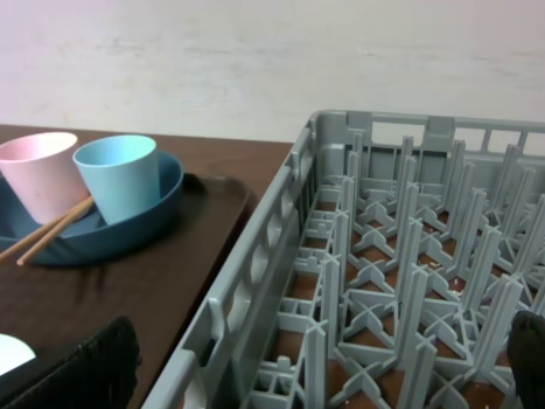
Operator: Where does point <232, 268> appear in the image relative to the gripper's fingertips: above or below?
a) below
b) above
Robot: b)
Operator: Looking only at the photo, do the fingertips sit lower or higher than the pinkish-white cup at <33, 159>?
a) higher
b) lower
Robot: b)
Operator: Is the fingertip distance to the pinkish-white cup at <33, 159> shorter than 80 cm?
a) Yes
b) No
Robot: a)
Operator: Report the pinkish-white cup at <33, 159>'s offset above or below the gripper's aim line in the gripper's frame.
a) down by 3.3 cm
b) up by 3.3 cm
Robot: a)
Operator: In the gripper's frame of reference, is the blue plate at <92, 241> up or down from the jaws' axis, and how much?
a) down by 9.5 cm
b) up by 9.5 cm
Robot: a)
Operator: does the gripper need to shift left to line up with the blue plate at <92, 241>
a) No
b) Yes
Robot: b)
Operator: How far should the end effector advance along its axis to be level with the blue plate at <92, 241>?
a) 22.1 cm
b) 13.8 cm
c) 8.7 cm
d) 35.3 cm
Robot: a)
